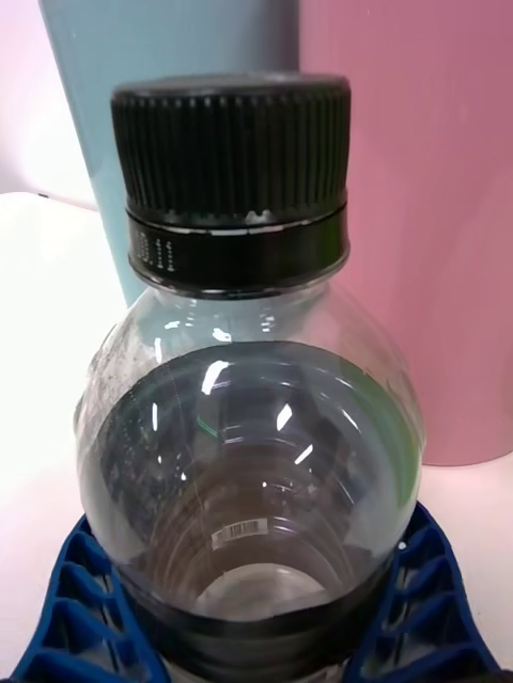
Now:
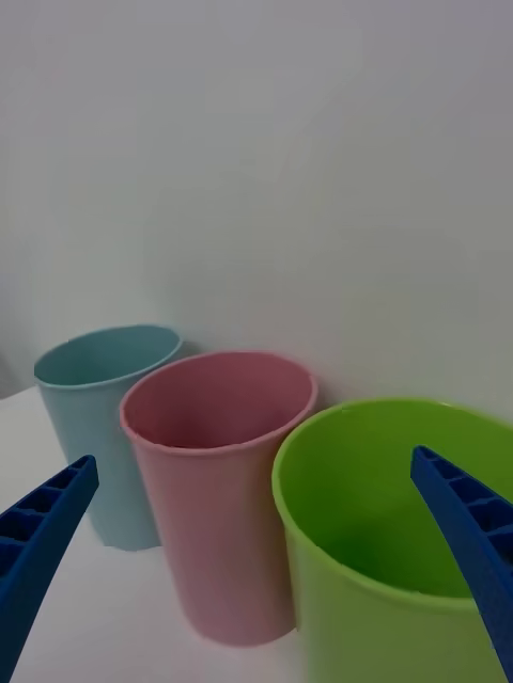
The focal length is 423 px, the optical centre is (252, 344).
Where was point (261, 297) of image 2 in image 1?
out of view
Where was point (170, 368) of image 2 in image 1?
out of view
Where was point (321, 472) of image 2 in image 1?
out of view
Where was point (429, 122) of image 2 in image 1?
out of view
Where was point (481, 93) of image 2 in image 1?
out of view
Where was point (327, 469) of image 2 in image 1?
out of view
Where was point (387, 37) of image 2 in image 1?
out of view
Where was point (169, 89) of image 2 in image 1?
out of view
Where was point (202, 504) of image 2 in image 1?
out of view
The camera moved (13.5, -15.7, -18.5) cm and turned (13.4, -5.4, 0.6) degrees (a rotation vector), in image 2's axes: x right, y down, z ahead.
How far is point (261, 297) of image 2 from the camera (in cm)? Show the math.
In image 1: out of view, so can't triangulate
Estimated depth ~ 42.0 cm
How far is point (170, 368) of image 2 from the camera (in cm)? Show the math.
In image 1: out of view, so can't triangulate
Estimated depth ~ 40.8 cm
